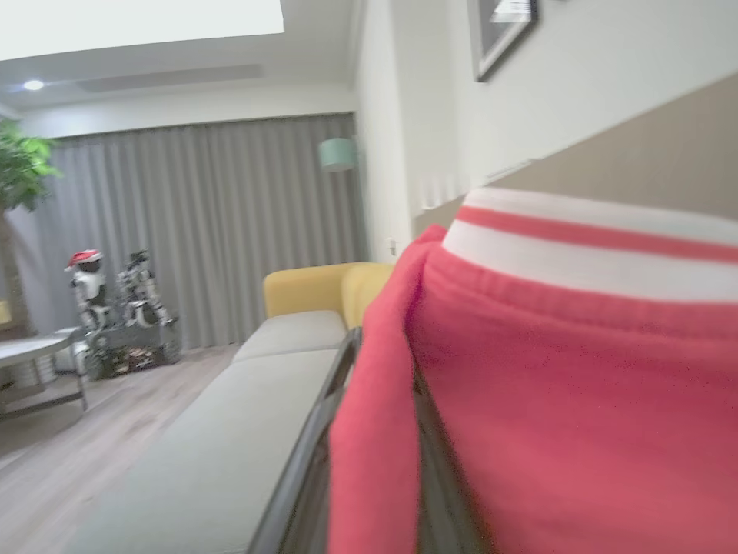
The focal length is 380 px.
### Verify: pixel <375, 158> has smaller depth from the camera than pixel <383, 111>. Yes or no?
No.

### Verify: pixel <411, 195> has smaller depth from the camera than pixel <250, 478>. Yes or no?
No.

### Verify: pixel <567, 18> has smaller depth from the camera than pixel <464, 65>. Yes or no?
Yes.

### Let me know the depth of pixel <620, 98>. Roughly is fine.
0.9 m.

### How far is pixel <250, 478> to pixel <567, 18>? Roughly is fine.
1.3 m.

